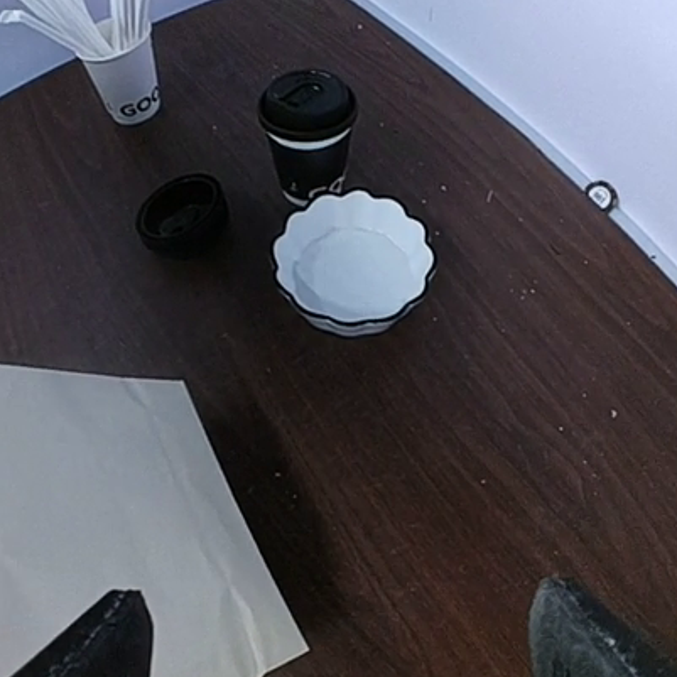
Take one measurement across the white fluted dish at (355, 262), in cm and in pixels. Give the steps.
True size ~ 13.2 cm
Opposite edges: (301, 312), (404, 210)
Size in pixels = sqrt((404 - 301)**2 + (312 - 210)**2) = 145 px
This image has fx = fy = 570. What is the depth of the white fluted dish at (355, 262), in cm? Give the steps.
Depth = focal length * true size / size in pixels = 570 * 13.2 / 145 = 51.9 cm
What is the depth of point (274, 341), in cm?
49.2
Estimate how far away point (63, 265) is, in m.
0.533
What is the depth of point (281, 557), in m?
0.404
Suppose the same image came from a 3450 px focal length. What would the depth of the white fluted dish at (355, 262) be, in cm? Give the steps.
Depth = focal length * true size / size in pixels = 3450 * 13.2 / 145 = 314.1 cm
